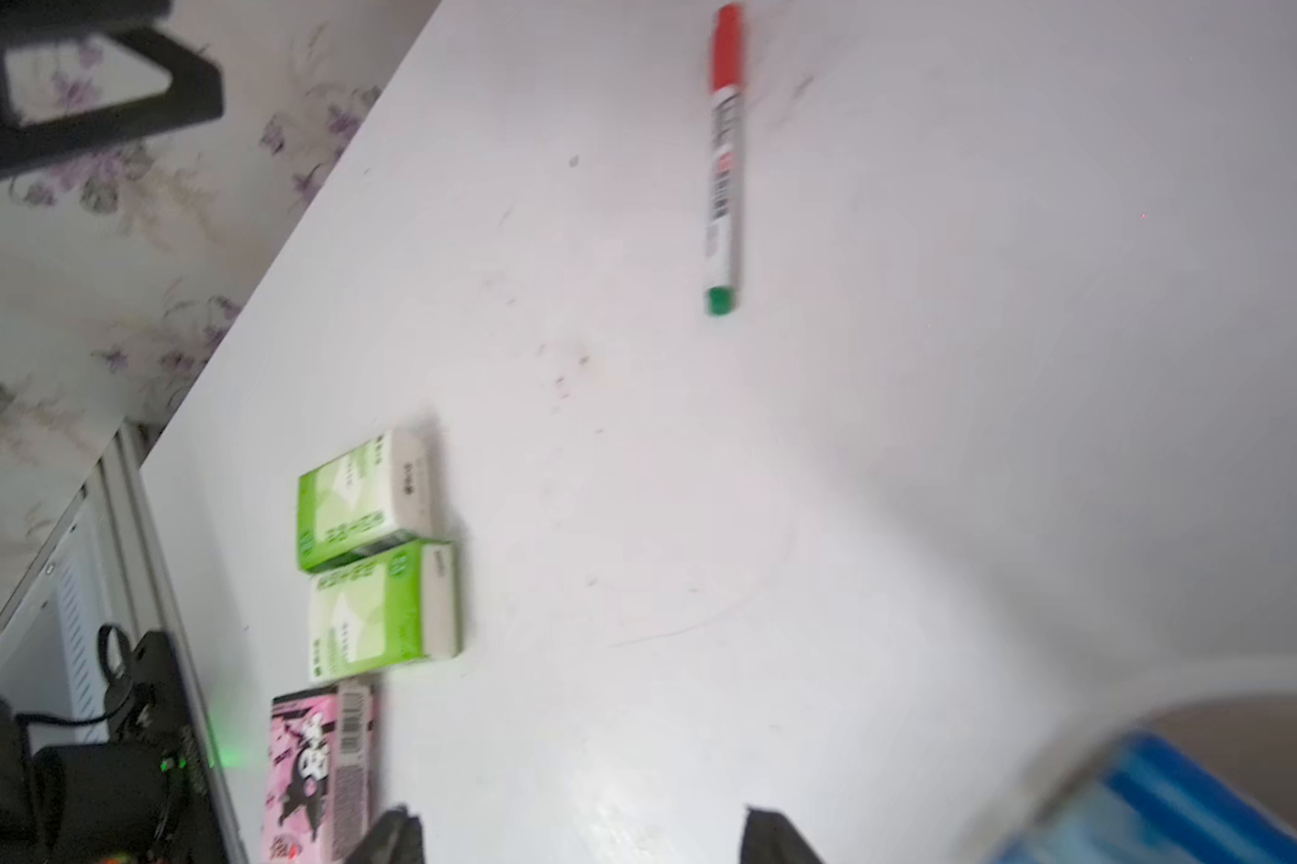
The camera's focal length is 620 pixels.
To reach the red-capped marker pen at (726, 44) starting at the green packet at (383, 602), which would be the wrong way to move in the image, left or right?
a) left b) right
a
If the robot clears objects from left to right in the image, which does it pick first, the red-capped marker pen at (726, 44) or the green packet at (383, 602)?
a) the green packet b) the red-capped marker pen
a
